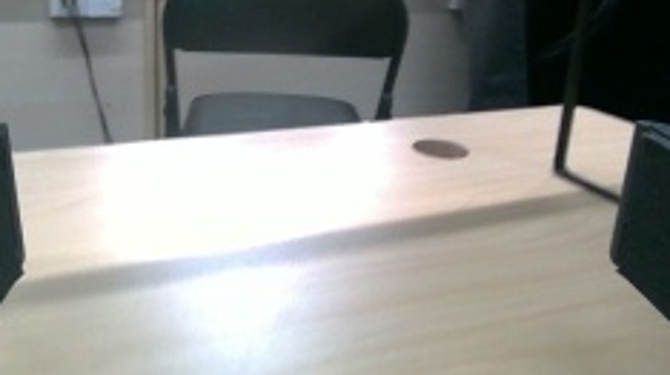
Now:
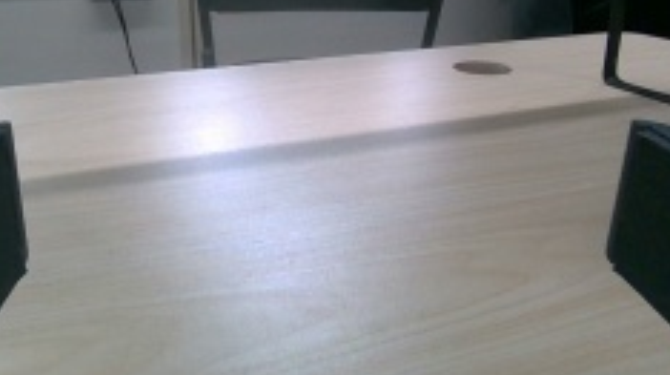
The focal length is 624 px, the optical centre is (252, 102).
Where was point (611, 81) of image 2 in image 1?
[560, 173]
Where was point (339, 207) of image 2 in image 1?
[300, 332]
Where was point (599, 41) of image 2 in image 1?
[553, 118]
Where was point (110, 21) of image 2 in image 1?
[72, 48]
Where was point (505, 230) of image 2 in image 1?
[457, 366]
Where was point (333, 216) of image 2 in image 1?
[294, 344]
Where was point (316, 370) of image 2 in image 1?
out of view
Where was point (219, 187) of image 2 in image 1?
[183, 302]
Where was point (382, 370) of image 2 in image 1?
out of view
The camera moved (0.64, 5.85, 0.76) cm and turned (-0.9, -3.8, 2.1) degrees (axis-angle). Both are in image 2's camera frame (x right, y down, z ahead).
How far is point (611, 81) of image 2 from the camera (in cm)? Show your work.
Match in image 1: (560, 173)
Lens distortion: small
Without the rotation = (560, 173) rotated by (0.9, 3.8, -2.1) degrees = (615, 153)
Parallax in y = 153 − 81 = 72 px
Pixels from centre = 153 − 102 = 51 px
Depth = (focal length × move down − pixels from centre × move ahead) ÷ parallax = (624 × 5.85 − 51 × 0.76) ÷ 72 = (3650.4 − 38.76) ÷ 72 = 3611.64 ÷ 72 = 50.2 cm
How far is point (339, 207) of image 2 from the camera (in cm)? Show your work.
Match in image 1: (300, 332)
Lens distortion: small
Without the rotation = (300, 332) rotated by (0.9, 3.8, -2.1) degrees = (350, 320)
Parallax in y = 320 − 207 = 113 px
Pixels from centre = 320 − 102 = 218 px
Depth = (focal length × move down − pixels from centre × move ahead) ÷ parallax = (624 × 5.85 − 218 × 0.76) ÷ 113 = (3650.4 − 165.68) ÷ 113 = 3484.72 ÷ 113 = 30.8 cm
